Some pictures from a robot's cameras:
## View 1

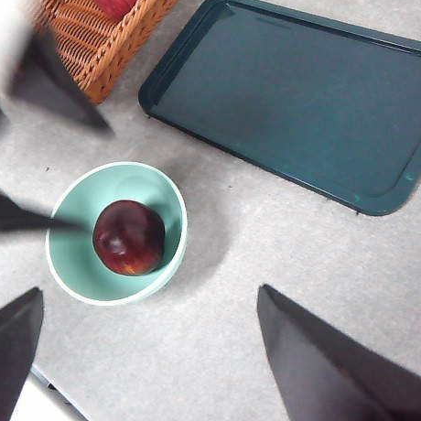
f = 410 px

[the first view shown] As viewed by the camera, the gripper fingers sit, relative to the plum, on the right.
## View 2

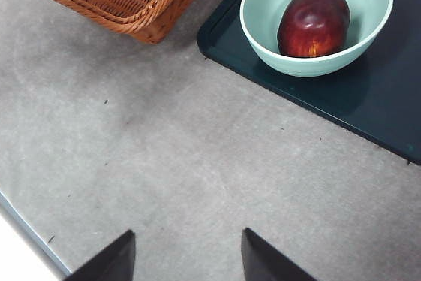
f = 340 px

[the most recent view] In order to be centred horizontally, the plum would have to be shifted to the left.
